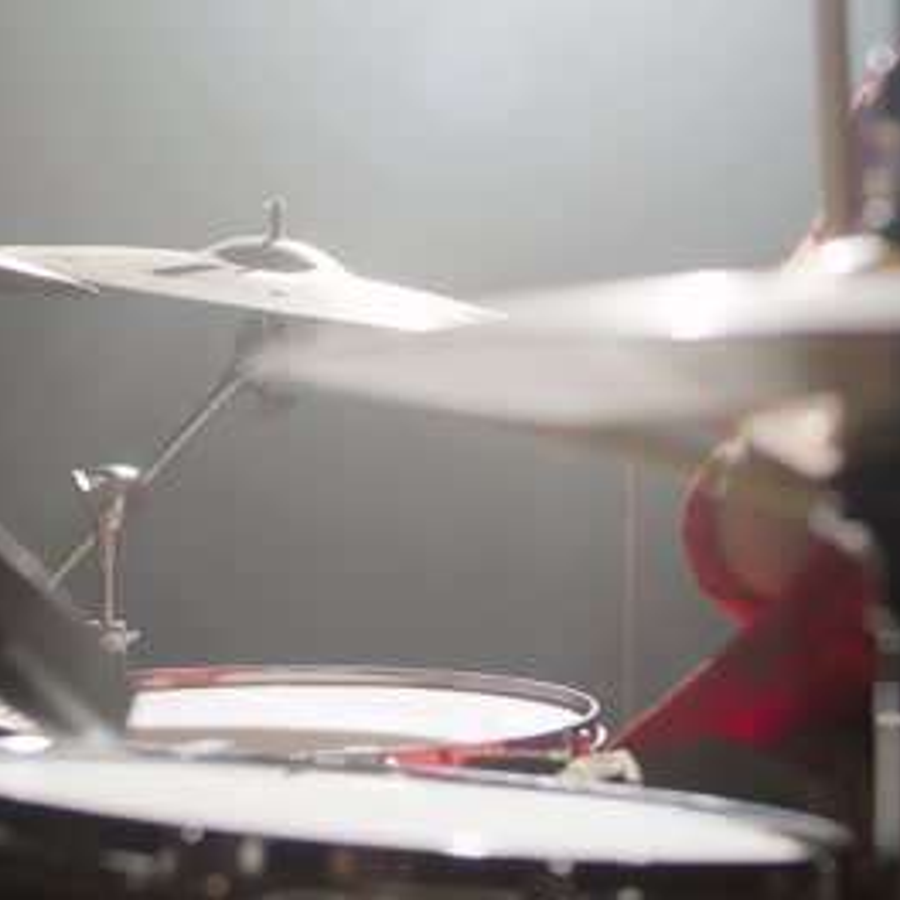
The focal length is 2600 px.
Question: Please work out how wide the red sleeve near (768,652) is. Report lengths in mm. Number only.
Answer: 144

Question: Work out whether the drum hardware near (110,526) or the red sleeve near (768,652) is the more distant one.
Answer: drum hardware

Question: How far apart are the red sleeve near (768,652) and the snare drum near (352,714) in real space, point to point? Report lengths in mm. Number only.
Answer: 328

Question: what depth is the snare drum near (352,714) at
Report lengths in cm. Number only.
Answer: 155.4

